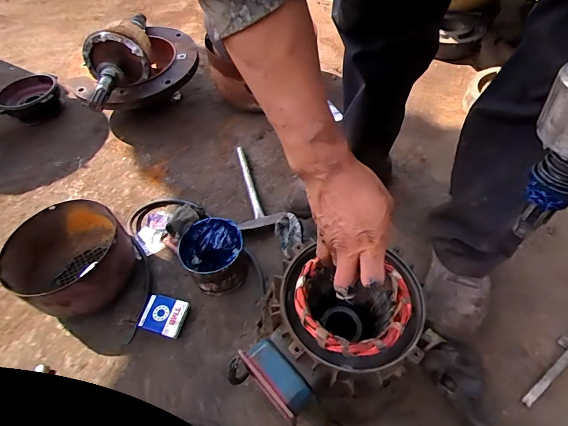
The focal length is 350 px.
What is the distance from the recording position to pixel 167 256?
2.521 ft

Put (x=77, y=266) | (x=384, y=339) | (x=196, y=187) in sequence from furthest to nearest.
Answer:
(x=196, y=187), (x=77, y=266), (x=384, y=339)

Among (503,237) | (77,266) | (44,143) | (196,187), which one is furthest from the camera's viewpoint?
(44,143)

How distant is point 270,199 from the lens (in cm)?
83.8

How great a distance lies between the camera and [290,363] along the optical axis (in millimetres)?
411

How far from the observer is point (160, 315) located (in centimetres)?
65.5

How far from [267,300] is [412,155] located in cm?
56.3

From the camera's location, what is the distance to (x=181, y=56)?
971 mm

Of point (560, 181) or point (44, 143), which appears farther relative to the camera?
point (44, 143)

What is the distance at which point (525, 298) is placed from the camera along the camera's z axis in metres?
0.679

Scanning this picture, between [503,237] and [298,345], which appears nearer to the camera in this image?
[298,345]

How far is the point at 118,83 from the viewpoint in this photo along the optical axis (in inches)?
34.26

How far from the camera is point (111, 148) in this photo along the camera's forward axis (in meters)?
0.972

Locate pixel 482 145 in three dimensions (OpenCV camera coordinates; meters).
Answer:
(0.306, -0.104, 0.535)

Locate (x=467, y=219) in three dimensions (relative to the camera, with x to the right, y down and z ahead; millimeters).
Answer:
(296, 11, 564)

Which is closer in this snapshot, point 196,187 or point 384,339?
point 384,339

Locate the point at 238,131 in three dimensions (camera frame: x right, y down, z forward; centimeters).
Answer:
(-12.7, -22.9, 97.0)

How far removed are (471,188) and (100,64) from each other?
34.10 inches

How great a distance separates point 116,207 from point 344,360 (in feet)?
2.196

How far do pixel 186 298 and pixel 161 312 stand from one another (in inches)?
2.10

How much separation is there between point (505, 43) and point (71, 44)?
1563mm

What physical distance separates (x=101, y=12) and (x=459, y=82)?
1.477 meters

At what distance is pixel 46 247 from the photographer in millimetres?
697
